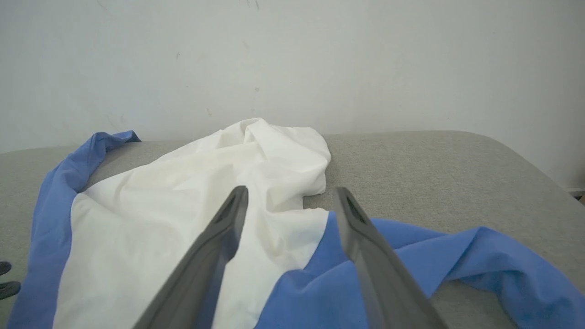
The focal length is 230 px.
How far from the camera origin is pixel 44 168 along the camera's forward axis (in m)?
0.359

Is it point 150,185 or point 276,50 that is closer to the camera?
point 150,185

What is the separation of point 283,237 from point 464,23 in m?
0.500

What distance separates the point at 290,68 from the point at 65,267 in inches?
17.56

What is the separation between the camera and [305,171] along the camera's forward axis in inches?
9.56

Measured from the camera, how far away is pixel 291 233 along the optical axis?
7.47 inches

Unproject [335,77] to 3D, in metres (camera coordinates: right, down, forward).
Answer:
(0.093, -0.181, 0.471)

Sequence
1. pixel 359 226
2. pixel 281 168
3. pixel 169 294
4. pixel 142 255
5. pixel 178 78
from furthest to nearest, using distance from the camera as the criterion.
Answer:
1. pixel 178 78
2. pixel 281 168
3. pixel 142 255
4. pixel 359 226
5. pixel 169 294

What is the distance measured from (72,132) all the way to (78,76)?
18.3 cm

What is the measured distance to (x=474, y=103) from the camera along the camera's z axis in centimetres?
48.7

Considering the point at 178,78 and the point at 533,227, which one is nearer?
the point at 533,227

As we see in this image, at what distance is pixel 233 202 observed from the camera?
95 mm

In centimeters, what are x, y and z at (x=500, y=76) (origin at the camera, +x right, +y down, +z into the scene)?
(43.5, -18.2, 44.8)

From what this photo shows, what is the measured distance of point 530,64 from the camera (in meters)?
0.429

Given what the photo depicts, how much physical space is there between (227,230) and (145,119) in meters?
0.600

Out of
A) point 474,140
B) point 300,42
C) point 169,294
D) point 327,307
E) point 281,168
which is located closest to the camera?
point 169,294

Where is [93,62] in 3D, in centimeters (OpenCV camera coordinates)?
(-43.0, -22.1, 47.5)

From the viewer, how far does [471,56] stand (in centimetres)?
42.9

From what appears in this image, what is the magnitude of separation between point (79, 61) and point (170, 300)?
655 mm

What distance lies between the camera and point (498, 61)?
1.414ft

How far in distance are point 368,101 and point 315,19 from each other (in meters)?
0.200

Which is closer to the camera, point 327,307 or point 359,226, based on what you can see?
point 359,226

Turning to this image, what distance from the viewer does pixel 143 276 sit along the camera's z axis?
0.181m
